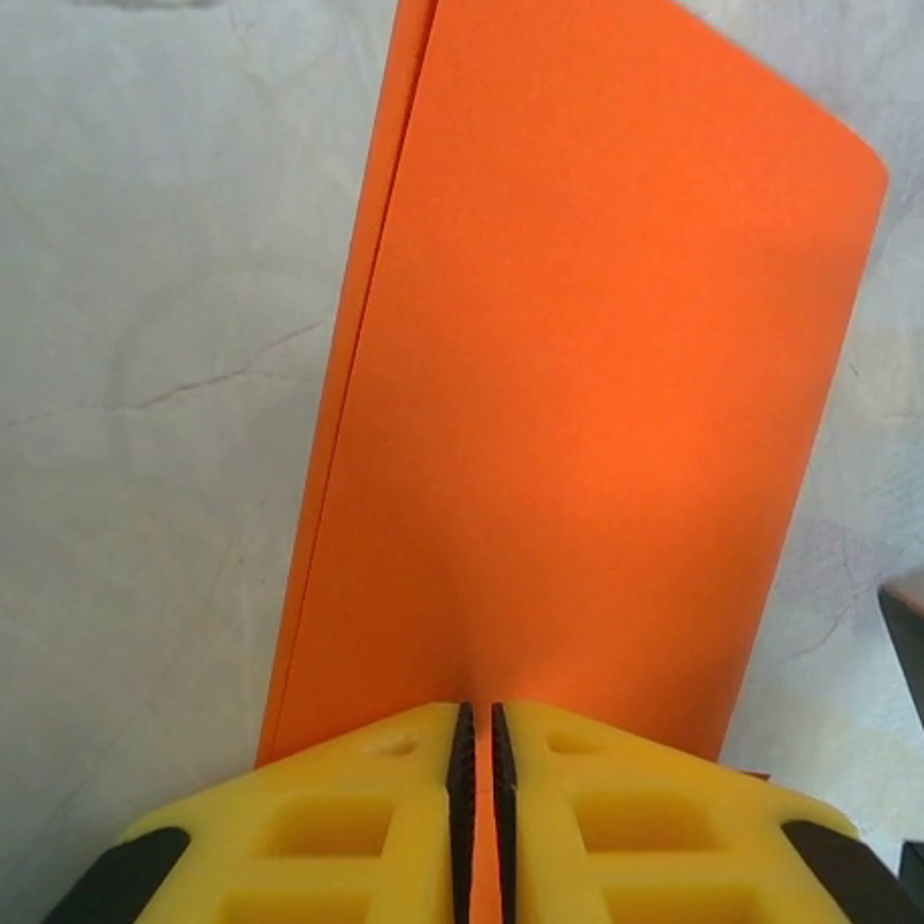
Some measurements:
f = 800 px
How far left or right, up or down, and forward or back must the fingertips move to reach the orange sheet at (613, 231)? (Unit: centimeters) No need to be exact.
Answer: right by 2, up by 5, forward by 2
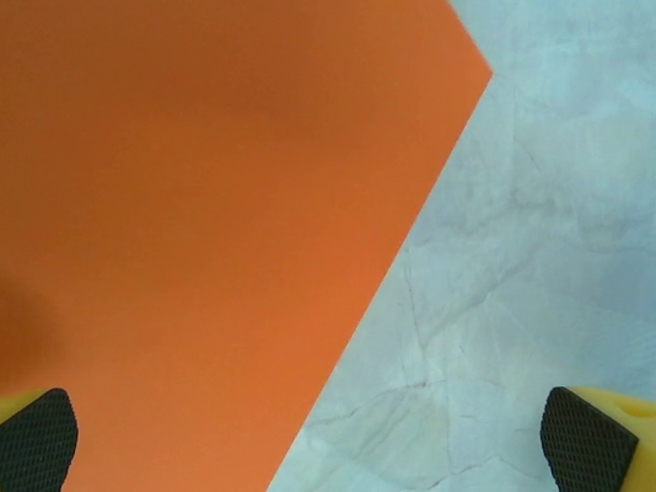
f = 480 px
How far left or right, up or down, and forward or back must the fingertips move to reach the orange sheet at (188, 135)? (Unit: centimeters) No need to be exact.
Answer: left by 3, up by 4, forward by 4
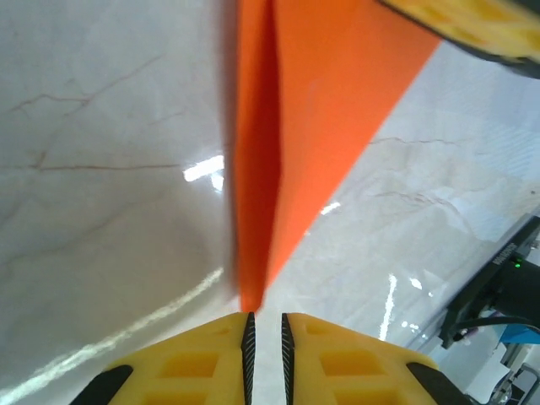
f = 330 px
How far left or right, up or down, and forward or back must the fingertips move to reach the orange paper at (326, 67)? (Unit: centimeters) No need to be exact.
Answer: right by 2, up by 7, forward by 3
